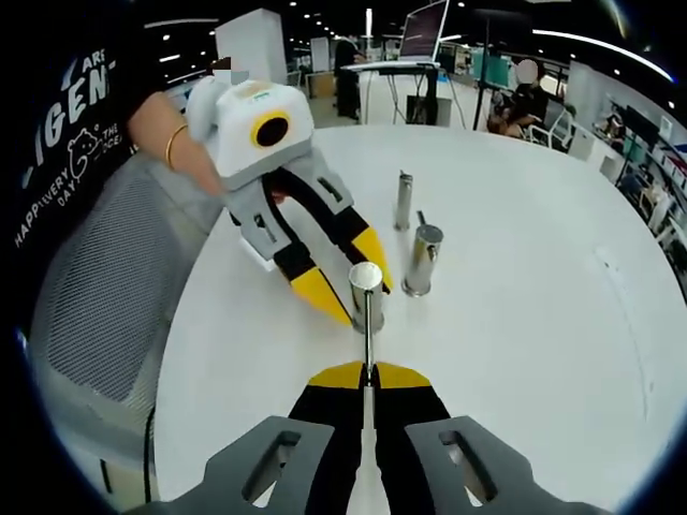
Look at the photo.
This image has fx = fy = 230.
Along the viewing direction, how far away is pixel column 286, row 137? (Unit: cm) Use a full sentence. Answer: The z-distance from the camera to pixel column 286, row 137 is 12.9 cm.
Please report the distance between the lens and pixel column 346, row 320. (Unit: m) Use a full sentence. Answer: Relative to the camera, pixel column 346, row 320 sits at a depth of 0.151 m.
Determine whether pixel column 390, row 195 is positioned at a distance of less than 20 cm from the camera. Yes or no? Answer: no
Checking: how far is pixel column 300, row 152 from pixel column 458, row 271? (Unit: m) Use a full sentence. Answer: The estimated distance from pixel column 458, row 271 to pixel column 300, row 152 is 0.175 m.
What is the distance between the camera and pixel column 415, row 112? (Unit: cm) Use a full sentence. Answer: Pixel column 415, row 112 has a depth from the camera of 192.4 cm.
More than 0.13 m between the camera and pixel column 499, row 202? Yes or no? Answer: yes
